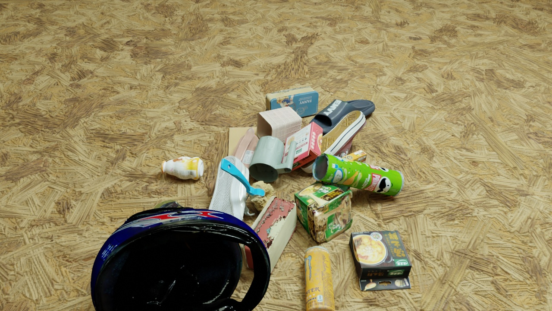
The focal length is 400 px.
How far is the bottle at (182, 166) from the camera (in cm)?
108.3
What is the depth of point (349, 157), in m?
1.059
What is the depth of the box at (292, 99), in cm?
129.9
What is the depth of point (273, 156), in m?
1.039
